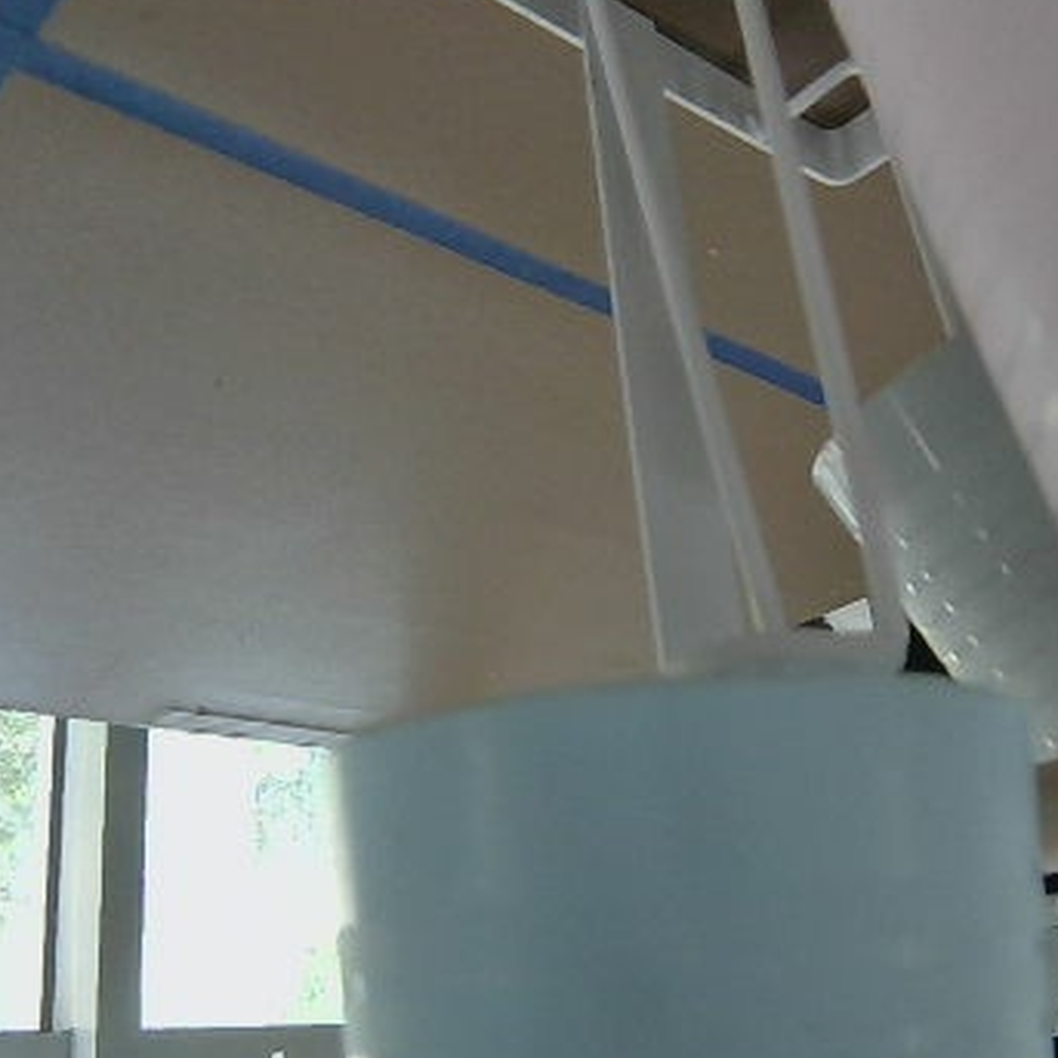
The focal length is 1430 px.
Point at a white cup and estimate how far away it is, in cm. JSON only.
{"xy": [695, 960], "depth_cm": 9.3}
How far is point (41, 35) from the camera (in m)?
0.267
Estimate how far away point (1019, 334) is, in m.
0.119
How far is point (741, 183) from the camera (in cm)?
32.6
